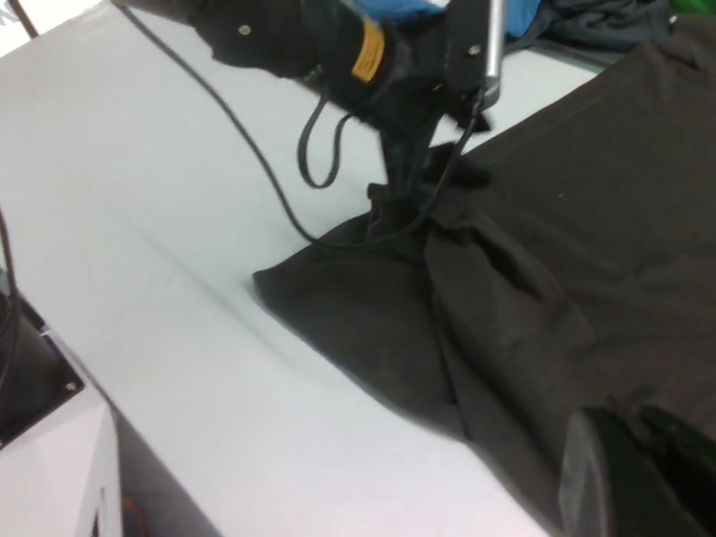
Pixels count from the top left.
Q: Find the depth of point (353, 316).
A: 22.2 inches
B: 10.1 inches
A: A
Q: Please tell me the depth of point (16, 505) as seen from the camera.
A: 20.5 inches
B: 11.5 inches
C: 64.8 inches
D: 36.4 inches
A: A
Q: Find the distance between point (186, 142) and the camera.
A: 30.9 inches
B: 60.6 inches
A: A
